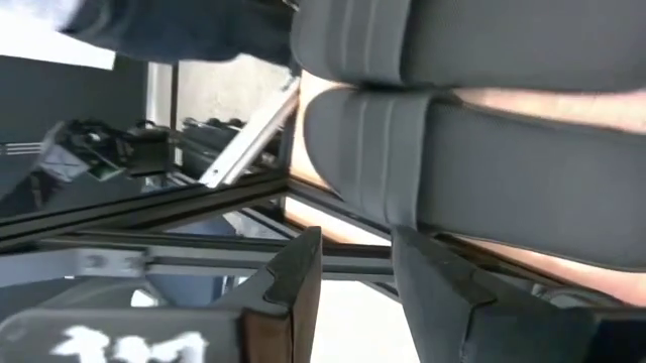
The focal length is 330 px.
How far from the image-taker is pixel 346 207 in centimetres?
32.8

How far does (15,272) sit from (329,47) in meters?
0.251

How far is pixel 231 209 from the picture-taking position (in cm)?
29.1

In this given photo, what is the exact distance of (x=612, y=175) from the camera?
0.634 feet

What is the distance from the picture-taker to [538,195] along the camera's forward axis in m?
0.217

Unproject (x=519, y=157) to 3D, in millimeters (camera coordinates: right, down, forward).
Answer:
(132, -18, 220)

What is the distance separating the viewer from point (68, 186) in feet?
1.357

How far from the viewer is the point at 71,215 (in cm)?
19.3

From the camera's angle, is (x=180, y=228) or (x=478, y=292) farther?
(x=180, y=228)

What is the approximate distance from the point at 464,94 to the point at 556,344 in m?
0.247

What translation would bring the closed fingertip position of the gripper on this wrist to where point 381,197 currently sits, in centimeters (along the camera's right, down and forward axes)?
(3.3, -0.8, 14.2)

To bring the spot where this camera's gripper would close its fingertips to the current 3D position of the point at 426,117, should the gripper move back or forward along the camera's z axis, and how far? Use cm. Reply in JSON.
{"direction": "forward", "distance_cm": 11.4}

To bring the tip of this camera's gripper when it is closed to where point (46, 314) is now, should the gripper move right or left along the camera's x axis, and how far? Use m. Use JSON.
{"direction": "left", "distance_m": 0.040}

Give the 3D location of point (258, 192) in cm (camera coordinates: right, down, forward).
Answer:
(-6.3, 0.8, 31.4)

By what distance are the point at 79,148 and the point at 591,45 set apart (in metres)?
0.493

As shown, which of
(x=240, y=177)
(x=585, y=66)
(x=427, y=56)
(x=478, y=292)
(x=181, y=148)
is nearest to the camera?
(x=478, y=292)

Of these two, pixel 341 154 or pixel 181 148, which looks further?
pixel 181 148

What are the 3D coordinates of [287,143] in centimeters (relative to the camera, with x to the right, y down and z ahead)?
(-4.0, -4.3, 35.4)

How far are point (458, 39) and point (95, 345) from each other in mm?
256

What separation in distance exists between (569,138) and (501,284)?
18.9 centimetres

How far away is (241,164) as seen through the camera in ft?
1.013

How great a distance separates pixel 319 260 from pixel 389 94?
0.184 m

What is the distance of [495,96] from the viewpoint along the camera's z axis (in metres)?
0.244

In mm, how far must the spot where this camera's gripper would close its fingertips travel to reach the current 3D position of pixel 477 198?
164

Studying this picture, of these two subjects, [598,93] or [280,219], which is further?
[280,219]

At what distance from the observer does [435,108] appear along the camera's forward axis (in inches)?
8.94

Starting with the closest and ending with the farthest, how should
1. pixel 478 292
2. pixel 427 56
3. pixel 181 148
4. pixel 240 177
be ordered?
pixel 478 292
pixel 427 56
pixel 240 177
pixel 181 148
